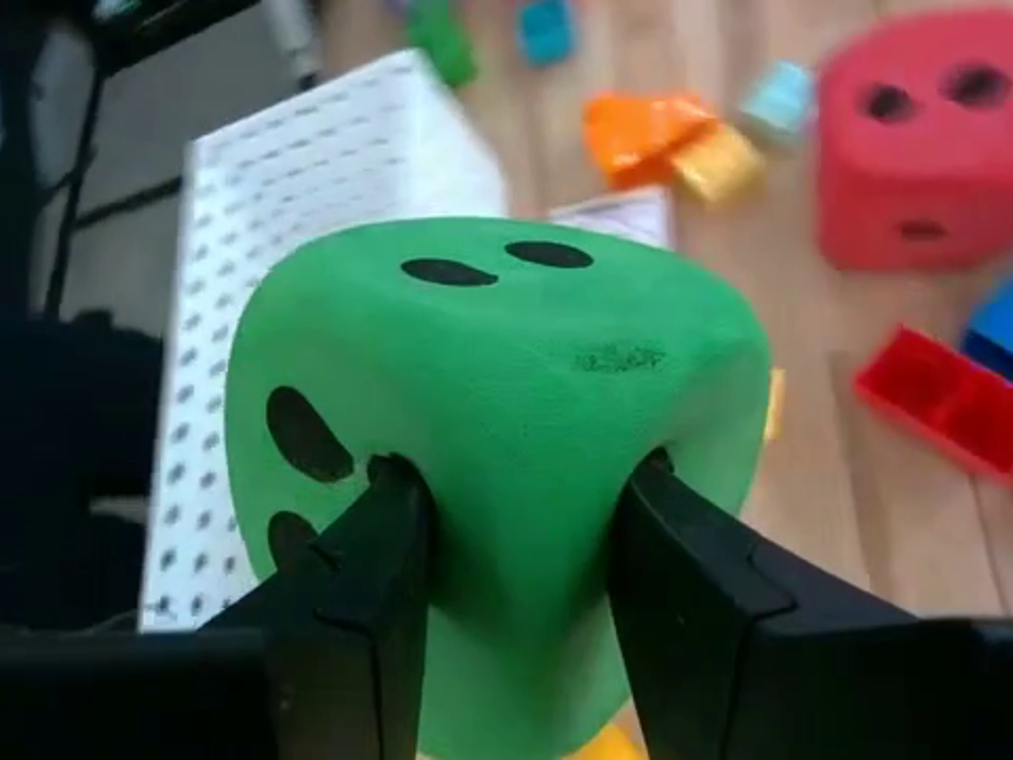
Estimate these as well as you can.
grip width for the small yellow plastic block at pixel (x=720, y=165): 0.037 metres
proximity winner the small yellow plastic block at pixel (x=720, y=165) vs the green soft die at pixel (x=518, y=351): The green soft die
